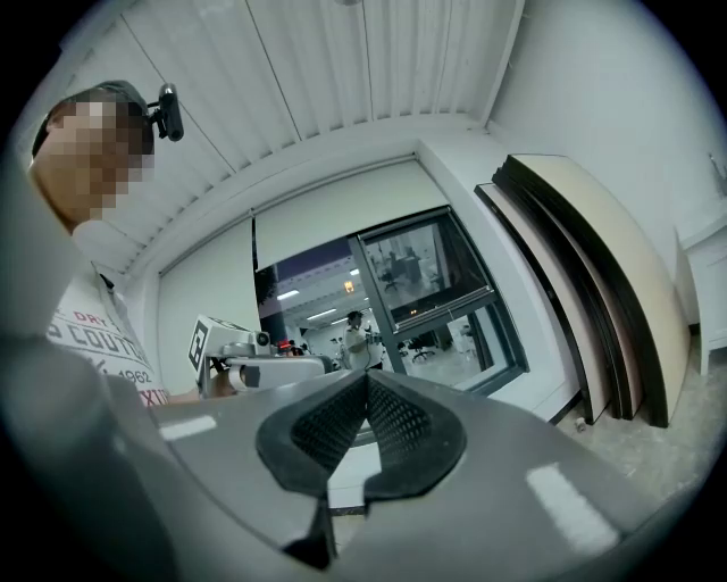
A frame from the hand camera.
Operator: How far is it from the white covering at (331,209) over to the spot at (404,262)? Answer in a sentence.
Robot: Measured point to point, the white covering at (331,209) and the spot at (404,262) are 74 cm apart.
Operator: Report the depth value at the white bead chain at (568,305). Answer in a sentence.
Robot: I don't see a white bead chain.
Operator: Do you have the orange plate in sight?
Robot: No.
